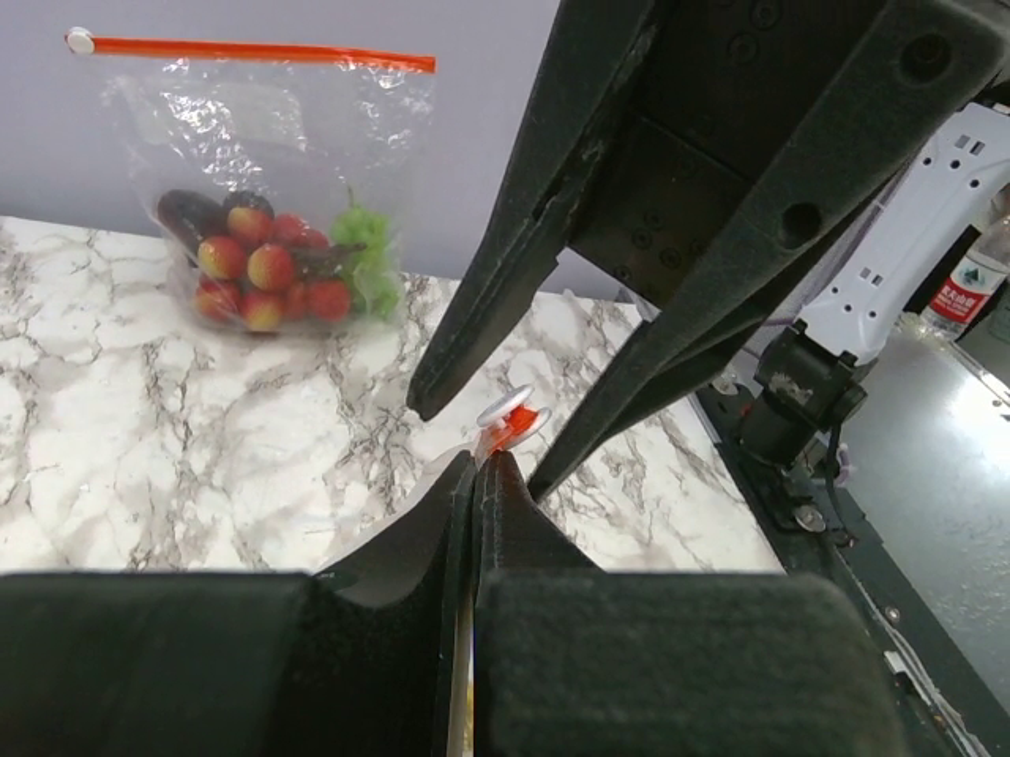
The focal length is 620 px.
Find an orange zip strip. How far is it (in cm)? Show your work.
Pixel: (106, 46)
Opposite edges: (93, 43), (435, 63)
Size in the image = sqrt((435 - 93)^2 + (63 - 43)^2) = 343 px
True size: about 25.0 cm
Depth = focal length * true size / size in the image = 620 * 25.0 / 343 = 45.2 cm
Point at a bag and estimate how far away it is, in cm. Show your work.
Pixel: (275, 150)
Opposite edges: (231, 325), (251, 44)
Size in the image = sqrt((251 - 231)^2 + (325 - 44)^2) = 282 px
True size: about 22.3 cm
Depth = focal length * true size / size in the image = 620 * 22.3 / 282 = 49.0 cm
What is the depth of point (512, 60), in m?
0.616
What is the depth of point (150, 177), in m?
0.489
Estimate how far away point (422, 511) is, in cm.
10.2
